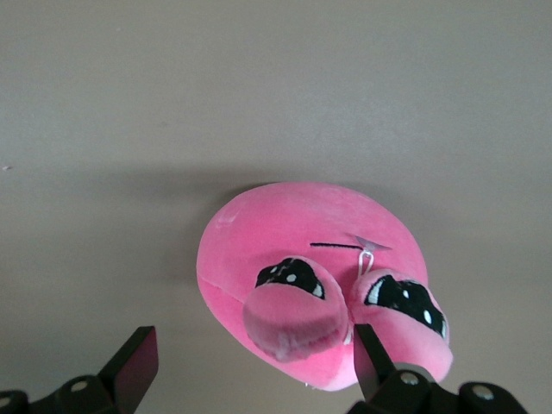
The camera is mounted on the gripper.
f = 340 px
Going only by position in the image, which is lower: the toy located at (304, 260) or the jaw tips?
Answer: the jaw tips
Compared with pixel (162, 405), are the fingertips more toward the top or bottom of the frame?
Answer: top
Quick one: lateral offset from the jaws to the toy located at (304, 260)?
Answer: 2.5 cm to the right
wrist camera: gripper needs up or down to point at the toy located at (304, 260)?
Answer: up
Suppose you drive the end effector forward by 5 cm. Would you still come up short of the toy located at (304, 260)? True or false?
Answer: false
